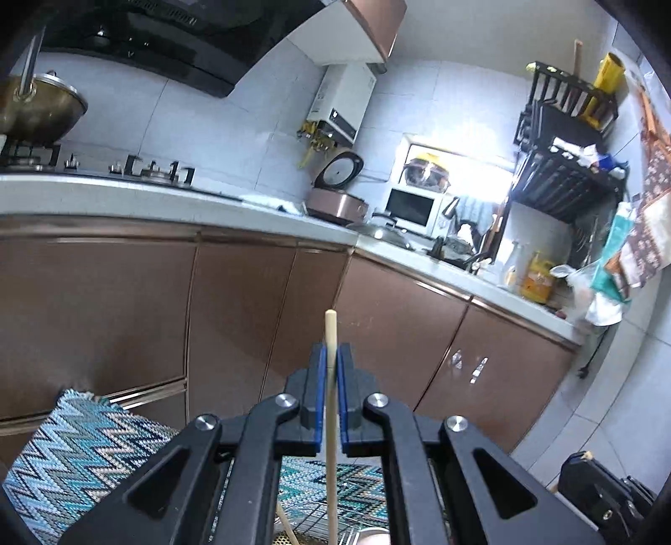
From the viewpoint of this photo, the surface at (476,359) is 71.5 centimeters away.
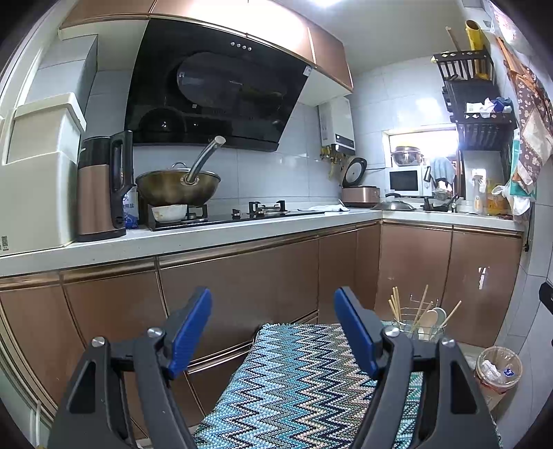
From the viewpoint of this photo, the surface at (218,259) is 53.7 centimeters away.
